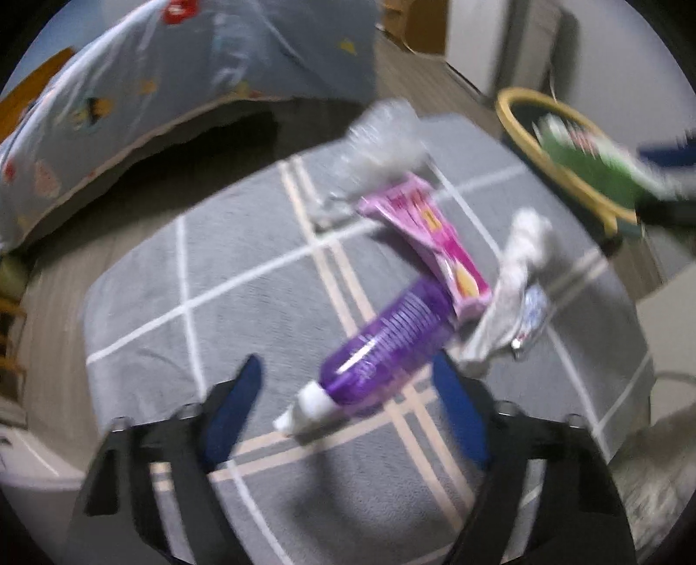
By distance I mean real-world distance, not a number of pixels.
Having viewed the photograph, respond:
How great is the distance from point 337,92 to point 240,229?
363mm

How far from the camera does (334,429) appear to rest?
0.148 meters

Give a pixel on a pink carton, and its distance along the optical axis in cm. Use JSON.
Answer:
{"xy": [424, 234], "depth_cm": 16.7}

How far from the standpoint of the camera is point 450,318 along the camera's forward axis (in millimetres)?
147

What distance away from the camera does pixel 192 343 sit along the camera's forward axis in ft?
0.573

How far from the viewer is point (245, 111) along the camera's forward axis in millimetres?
433

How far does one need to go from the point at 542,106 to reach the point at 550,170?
0.211 metres

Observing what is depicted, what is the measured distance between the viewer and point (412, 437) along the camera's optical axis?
0.466 ft

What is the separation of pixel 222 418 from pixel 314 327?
10.8 centimetres

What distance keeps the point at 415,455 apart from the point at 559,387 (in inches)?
4.60

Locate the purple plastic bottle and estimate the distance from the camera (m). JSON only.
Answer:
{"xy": [388, 339], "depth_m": 0.141}

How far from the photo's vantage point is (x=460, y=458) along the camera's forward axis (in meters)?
0.132

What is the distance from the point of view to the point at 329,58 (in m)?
0.331

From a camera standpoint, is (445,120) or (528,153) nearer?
(528,153)

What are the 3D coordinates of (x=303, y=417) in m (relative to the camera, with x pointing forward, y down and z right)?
(0.133, 0.071, -0.024)

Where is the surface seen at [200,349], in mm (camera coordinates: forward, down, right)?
(173, 46, -109)

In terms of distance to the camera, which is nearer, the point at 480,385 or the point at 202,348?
the point at 480,385

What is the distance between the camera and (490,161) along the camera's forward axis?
0.227 meters

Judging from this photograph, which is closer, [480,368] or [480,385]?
[480,385]
